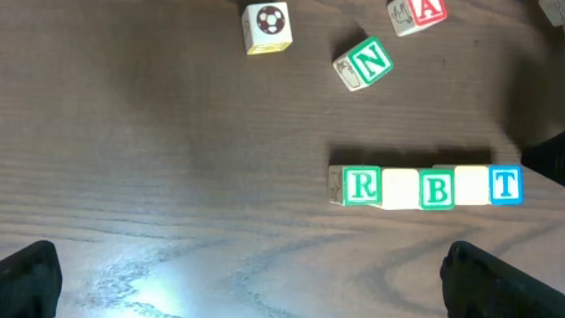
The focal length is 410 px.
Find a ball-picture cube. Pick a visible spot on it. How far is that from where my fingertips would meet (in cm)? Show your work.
Where the fingertips would meet: at (243, 266), depth: about 9.5 cm
Ball-picture cube: at (364, 65), depth: about 30.5 cm
Ahead = object depth - fingertip depth = 30.5 - 9.5 = 21.0 cm
Right of the fingertips: about 8.9 cm
Down from the fingertips: about -7.8 cm
Total distance = sqrt(ahead^2 + right^2 + down^2) = sqrt(21.0^2 + 8.9^2 + (-7.8)^2) = 24.1 cm
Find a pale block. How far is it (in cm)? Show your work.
Position in the image: (265, 16)
Edges: (264, 4), (269, 51)
Apparent size = sqrt((269 - 264)^2 + (51 - 4)^2) = 47 px
Real size: about 3.4 cm
Distance = focal length * real size / apparent size = 410 * 3.4 / 47 = 29.7 cm
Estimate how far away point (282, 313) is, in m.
0.31
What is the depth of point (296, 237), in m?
0.32
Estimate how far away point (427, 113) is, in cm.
34.4
